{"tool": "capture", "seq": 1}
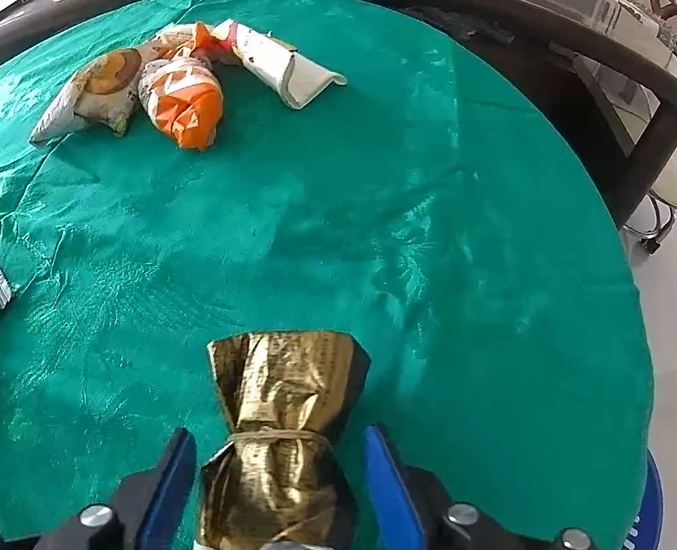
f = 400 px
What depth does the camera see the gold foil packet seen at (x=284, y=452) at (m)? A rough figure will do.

~0.10m

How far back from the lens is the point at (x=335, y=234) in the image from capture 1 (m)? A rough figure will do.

~0.18m

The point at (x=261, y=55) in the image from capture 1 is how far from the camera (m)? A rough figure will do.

~0.20m

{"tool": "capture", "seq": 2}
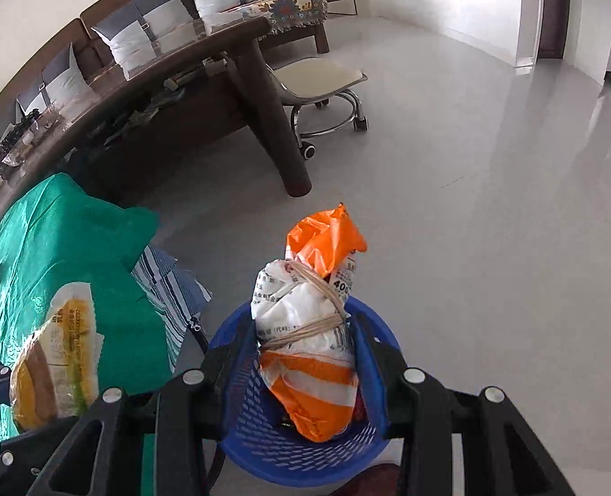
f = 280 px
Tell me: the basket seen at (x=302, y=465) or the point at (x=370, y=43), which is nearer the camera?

the basket seen at (x=302, y=465)

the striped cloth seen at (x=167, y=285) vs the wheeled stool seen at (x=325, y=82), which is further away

the wheeled stool

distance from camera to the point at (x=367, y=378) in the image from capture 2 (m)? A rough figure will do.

~0.09m

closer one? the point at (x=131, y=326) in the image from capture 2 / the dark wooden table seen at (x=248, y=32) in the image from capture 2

the point at (x=131, y=326) in the image from capture 2

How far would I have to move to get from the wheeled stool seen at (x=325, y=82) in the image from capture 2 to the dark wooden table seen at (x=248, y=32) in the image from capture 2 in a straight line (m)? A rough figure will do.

~0.37m

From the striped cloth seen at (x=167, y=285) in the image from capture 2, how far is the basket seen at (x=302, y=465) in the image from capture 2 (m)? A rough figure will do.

~0.38m

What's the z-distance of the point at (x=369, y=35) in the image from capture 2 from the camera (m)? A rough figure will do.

~1.50m

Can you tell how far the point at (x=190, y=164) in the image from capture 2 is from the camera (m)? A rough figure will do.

~0.96m

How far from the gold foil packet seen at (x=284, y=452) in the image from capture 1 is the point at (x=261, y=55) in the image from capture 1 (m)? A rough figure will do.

~0.20m

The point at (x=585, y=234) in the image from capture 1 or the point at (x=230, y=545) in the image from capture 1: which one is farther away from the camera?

the point at (x=585, y=234) in the image from capture 1

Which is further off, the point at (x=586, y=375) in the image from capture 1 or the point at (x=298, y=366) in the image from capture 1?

the point at (x=586, y=375) in the image from capture 1

